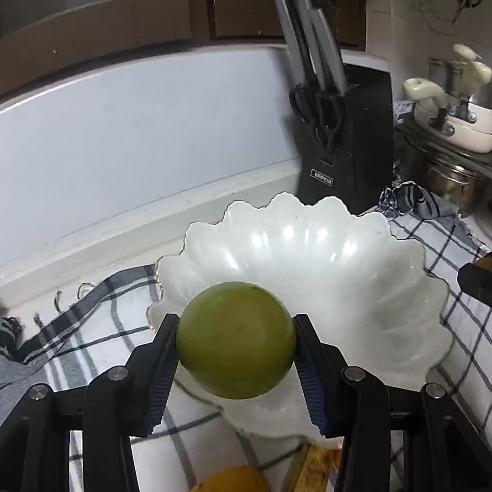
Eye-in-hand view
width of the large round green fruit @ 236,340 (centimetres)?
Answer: 4.3 cm
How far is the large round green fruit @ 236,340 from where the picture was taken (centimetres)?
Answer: 9.1 cm
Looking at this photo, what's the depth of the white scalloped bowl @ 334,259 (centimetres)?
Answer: 33.2 cm
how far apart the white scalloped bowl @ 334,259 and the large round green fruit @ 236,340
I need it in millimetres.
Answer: 270 mm
